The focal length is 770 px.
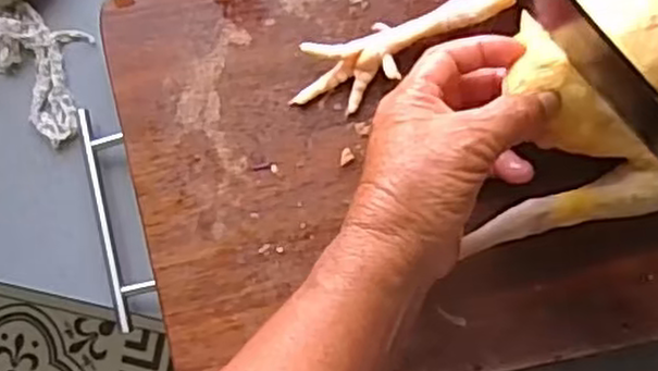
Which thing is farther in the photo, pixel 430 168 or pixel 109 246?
pixel 109 246

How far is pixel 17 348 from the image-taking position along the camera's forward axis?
50.07 inches

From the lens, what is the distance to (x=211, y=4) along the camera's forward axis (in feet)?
1.539

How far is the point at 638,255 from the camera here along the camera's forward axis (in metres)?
0.457

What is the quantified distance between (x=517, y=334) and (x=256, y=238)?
0.155m

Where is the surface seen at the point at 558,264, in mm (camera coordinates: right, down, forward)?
(124, 44, 458)

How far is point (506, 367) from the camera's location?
45.0 centimetres

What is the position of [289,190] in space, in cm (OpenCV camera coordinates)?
(-2.4, 0.3, 45.9)

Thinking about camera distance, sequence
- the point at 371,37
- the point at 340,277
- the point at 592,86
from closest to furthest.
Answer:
the point at 340,277, the point at 592,86, the point at 371,37

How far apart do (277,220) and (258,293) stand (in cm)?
4.4

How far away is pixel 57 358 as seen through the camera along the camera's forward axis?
127.0cm

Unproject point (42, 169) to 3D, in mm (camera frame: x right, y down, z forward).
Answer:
(-188, -11, 485)

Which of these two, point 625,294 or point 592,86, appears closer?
point 592,86

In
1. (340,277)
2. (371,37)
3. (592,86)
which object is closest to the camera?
(340,277)

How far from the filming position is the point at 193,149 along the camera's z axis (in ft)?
1.515

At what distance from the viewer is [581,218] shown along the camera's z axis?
0.437 m

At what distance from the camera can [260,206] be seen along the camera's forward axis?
0.458 metres

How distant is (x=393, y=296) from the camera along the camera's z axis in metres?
0.364

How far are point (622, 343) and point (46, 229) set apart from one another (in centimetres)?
34.7

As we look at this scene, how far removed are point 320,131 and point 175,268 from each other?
0.389 ft

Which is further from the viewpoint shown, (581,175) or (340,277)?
(581,175)

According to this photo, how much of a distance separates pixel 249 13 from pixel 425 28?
0.342 ft

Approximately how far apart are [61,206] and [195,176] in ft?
0.317
